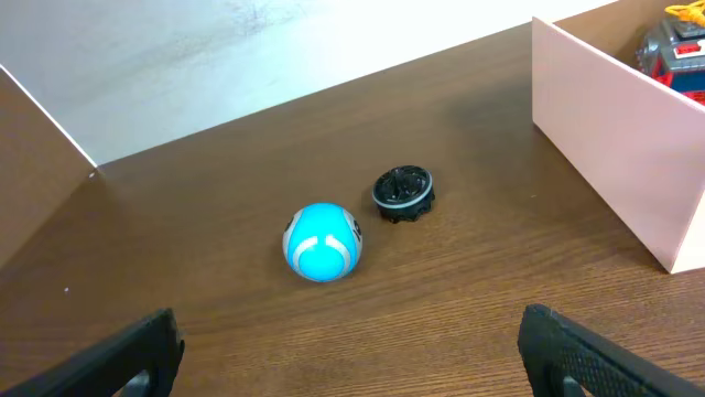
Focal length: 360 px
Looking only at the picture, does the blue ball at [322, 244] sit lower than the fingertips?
no
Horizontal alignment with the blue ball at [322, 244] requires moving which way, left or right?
left
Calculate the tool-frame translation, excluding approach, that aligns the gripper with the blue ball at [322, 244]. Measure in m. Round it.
left by 0.02 and down by 0.07
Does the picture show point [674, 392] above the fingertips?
no
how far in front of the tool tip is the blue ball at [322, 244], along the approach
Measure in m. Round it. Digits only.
0.14
